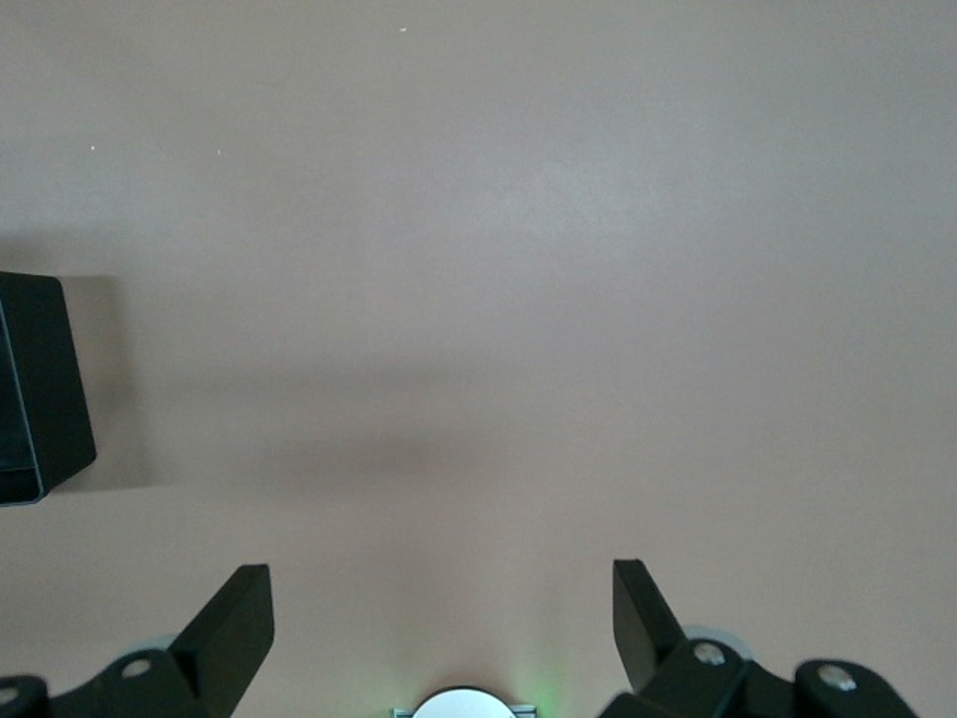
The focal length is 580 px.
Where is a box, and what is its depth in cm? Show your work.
Pixel: (38, 389)
Endpoints: (47, 277), (47, 494)
Apparent span = 494 − 277 = 217 px
Actual span ≈ 23.7 cm
Depth = focal length × actual span / apparent span = 580 × 23.7 / 217 = 63.3 cm
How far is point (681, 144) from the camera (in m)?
0.643
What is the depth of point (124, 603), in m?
0.731
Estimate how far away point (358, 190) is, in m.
0.652
